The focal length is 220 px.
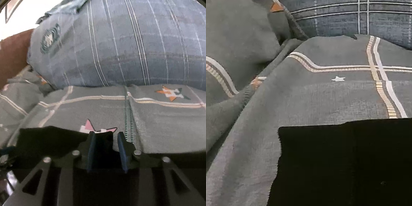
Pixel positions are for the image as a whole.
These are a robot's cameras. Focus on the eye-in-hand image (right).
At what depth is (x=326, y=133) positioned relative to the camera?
17.0 cm

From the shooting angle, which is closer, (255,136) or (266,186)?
(266,186)

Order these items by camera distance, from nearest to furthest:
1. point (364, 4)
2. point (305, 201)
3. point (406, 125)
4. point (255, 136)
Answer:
point (305, 201) → point (406, 125) → point (255, 136) → point (364, 4)

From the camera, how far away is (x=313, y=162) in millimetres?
153

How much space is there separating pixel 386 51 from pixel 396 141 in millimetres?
226

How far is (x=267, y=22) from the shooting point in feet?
1.094

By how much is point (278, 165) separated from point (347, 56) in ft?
0.663

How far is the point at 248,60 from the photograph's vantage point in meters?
0.287

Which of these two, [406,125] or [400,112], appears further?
[400,112]

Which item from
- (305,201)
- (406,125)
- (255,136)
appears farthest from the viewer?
(255,136)

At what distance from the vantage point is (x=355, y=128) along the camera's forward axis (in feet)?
0.545

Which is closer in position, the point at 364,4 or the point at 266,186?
the point at 266,186

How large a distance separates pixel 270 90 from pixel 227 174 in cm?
10.4

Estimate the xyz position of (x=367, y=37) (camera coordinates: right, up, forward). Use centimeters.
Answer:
(9.0, 11.0, 35.8)

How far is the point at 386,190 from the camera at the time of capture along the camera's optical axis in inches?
4.84

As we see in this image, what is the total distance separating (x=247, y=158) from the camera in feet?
0.572

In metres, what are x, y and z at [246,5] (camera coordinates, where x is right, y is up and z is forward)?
(-0.101, 0.148, 0.309)

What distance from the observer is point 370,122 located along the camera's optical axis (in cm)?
16.7

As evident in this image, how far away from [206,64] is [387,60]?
238 millimetres

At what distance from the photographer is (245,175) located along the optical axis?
0.537ft

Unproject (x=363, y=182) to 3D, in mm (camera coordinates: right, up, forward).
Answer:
(33, -49, 132)

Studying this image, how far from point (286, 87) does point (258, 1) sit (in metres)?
0.175

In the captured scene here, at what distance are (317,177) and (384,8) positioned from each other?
1.018 ft
